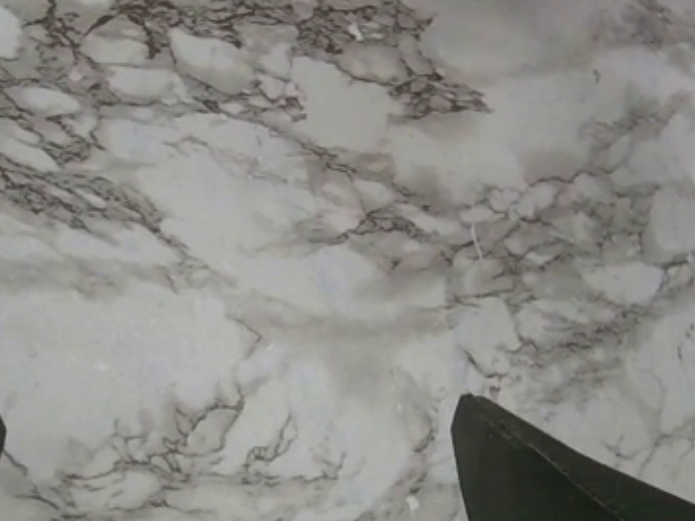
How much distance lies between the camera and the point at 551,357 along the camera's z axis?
1.391 feet

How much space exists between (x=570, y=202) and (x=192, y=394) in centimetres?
26.2

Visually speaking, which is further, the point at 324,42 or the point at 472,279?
the point at 472,279

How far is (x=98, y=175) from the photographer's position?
28.7 cm

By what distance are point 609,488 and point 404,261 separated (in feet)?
0.902

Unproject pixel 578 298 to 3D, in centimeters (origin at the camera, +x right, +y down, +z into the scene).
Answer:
(12.8, 2.2, 44.6)

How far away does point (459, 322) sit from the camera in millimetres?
387

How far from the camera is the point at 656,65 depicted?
537 millimetres

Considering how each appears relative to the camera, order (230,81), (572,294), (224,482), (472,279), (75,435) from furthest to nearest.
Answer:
1. (572,294)
2. (472,279)
3. (230,81)
4. (224,482)
5. (75,435)

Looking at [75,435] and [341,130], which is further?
[341,130]

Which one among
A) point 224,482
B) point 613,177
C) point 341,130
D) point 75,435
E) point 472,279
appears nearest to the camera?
point 75,435

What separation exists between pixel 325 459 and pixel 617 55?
0.334 meters

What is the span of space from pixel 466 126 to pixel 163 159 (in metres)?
0.177

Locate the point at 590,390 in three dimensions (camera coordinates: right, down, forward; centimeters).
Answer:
(13.4, 7.3, 43.8)

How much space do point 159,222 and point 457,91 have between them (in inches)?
7.48

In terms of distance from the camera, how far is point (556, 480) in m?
0.101

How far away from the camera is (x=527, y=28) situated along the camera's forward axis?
0.461 m

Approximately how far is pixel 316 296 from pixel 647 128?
0.949 ft

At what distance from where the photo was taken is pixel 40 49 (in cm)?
28.1

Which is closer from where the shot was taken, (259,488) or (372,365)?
(259,488)

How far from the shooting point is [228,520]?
29.2 cm

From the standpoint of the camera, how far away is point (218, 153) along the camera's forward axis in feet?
1.052

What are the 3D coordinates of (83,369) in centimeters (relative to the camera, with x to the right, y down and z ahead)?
(-9.6, 3.9, 26.9)
